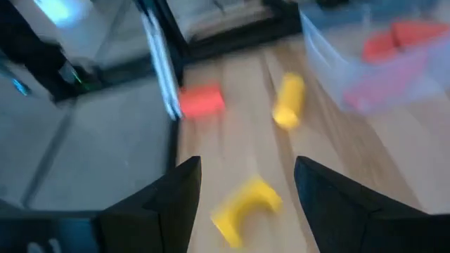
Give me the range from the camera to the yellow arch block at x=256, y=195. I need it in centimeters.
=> 23.2
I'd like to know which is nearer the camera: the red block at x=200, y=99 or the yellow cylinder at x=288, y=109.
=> yellow cylinder
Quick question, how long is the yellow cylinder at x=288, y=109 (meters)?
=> 0.067
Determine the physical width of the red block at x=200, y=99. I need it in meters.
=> 0.040
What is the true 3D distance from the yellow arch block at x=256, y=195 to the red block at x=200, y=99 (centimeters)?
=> 15.5
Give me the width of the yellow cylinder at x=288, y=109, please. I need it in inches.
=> 1.3
